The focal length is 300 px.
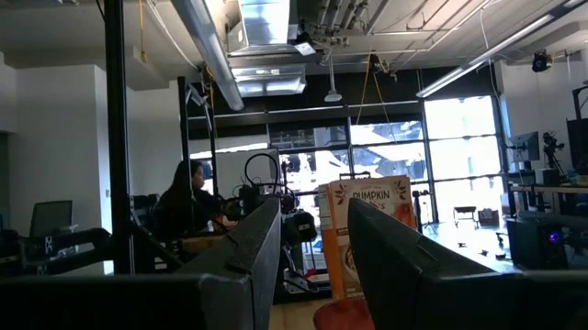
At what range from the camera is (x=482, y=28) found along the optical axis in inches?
151.92

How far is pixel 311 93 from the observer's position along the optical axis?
5030 mm

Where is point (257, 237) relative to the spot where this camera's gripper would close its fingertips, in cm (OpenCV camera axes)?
(-2.0, -0.1, -3.5)

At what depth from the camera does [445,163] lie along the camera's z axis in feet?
15.781

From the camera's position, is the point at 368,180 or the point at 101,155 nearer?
the point at 368,180

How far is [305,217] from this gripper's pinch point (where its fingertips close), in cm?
56.6

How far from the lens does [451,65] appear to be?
4.875 m

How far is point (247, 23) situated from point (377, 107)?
2.679 metres

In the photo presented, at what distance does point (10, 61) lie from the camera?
11.740 feet

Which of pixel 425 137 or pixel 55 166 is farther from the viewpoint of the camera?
pixel 425 137

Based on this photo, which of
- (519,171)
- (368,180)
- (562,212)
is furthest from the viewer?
(519,171)

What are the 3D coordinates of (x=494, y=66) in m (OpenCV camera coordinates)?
(3.166, -1.590, 4.674)

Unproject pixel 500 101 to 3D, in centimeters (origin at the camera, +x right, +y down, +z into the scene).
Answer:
(325.3, -103.6, 467.6)

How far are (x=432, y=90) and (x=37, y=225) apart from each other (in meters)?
5.682

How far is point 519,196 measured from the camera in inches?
153.00

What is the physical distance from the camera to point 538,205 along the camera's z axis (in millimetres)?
3648

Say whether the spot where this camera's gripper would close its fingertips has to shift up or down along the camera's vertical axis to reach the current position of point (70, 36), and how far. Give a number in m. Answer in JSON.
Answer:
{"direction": "up", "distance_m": 1.500}

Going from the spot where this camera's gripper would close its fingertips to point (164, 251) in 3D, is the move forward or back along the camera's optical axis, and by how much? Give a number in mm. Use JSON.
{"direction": "forward", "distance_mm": 625}

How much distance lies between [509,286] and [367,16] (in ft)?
13.042

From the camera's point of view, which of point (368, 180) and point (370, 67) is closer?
point (368, 180)

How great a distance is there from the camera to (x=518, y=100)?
445.9 centimetres

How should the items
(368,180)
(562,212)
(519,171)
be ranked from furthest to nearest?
(519,171)
(562,212)
(368,180)

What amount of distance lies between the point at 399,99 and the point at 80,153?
4655 millimetres

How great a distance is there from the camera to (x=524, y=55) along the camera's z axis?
4497 millimetres

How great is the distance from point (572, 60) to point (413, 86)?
2168 millimetres

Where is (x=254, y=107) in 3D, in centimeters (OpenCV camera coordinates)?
(-68.9, -98.8, 499.7)
